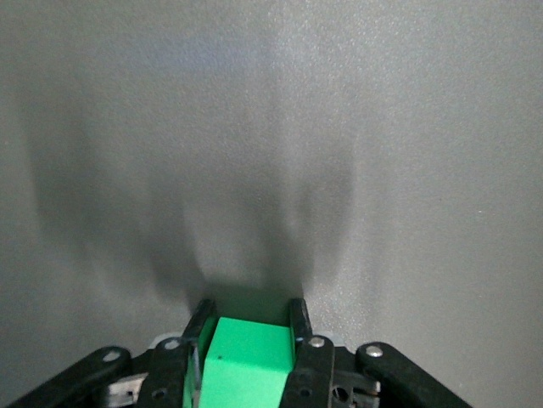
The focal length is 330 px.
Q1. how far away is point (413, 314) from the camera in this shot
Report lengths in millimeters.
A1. 158

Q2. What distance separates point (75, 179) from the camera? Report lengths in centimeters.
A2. 14.1

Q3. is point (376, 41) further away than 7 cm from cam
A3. yes

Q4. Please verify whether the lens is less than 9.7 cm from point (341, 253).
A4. no

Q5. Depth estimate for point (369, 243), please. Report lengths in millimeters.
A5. 150

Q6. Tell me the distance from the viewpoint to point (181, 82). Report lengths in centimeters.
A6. 13.4

